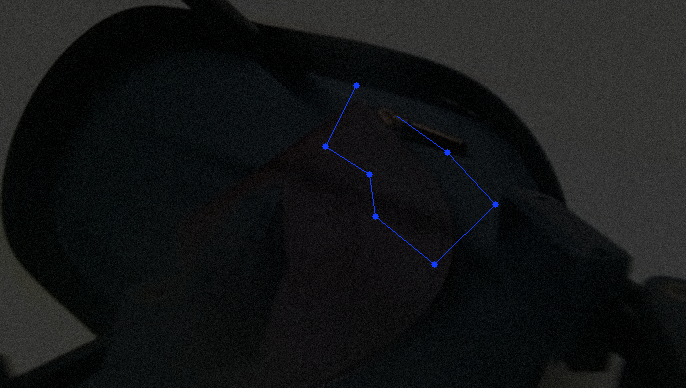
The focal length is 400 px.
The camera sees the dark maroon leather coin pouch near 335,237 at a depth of 5.5 inches.
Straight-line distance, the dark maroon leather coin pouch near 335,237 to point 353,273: 0.6 inches.
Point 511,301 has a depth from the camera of 5.4 inches.
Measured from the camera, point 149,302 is 2.6 inches away.
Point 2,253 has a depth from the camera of 10.2 inches.
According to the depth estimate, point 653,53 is 5.5 inches from the camera.
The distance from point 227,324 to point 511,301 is 4.1 inches.
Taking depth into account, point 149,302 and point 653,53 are 6.9 inches apart.
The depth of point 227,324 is 2.8 inches.
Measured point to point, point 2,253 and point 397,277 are 10.6 inches apart.
